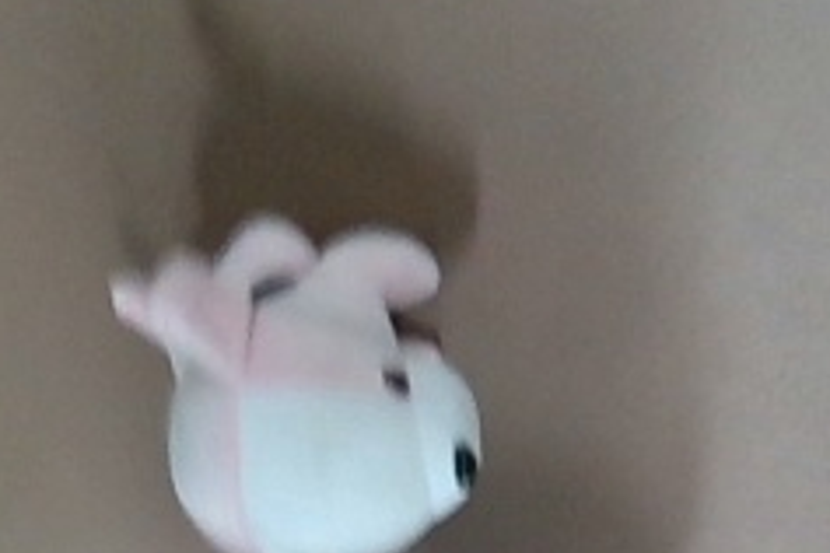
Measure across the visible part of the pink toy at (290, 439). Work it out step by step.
True size ≈ 13.2 cm
Endpoints: (172, 479), (465, 381)
Size in the image = √((465 - 172)² + (479 - 381)²) = 309 px
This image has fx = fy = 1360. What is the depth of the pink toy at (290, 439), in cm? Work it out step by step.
Distance from the camera = focal length × true size / size in the image = 1360 × 13.2 / 309 = 58.1 cm
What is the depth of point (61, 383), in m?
0.657
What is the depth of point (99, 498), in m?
0.703
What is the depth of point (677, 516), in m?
0.643
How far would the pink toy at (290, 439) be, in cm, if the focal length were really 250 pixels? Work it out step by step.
Distance from the camera = focal length × true size / size in the image = 250 × 13.2 / 309 = 10.7 cm
